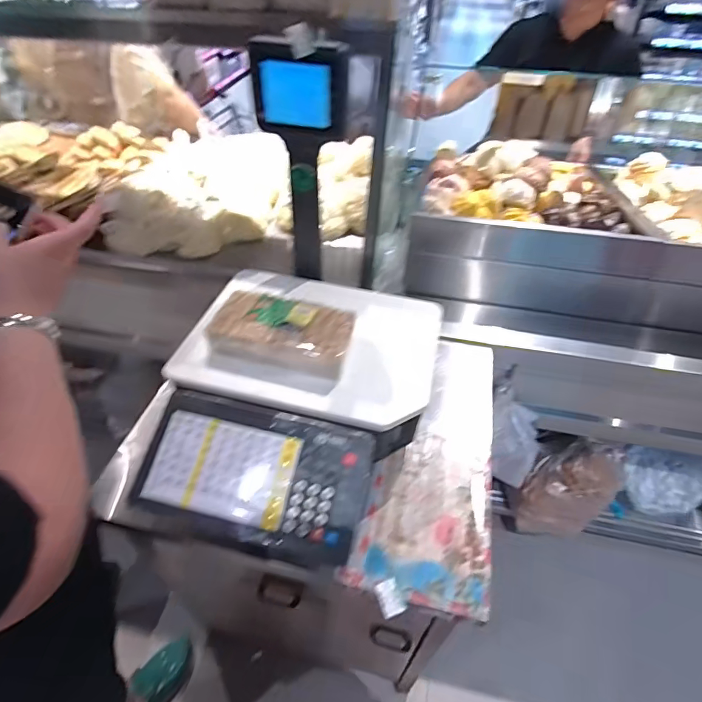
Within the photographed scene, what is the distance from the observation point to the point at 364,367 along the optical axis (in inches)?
26.62

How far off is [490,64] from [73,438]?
177.0cm

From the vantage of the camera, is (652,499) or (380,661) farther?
(652,499)

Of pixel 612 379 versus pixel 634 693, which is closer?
pixel 634 693

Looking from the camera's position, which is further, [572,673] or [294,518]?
[572,673]

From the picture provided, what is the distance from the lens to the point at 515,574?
5.460 ft

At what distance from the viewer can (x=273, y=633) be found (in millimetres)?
1228

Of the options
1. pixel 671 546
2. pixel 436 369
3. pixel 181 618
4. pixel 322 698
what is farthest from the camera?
pixel 671 546

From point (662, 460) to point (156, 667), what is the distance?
1.55m

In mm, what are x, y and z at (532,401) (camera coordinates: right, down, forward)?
(739, 204, 1771)

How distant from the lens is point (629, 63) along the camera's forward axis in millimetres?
1476

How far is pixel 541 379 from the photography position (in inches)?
68.63

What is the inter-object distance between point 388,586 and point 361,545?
64 millimetres

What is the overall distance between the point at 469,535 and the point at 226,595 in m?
0.89

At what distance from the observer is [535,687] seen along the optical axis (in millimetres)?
1408

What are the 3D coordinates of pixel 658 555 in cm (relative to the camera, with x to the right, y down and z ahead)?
(113.5, 75.4, 161.6)

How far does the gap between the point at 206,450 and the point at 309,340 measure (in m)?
0.21

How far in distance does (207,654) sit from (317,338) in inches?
41.28

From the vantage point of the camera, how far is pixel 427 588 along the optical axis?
1.897 ft

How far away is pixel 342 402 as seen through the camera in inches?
24.79

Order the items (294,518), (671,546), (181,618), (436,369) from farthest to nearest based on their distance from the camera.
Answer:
1. (671,546)
2. (181,618)
3. (436,369)
4. (294,518)

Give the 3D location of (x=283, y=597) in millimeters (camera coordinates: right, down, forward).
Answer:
(-110, 404, 721)

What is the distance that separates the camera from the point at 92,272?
1.46m
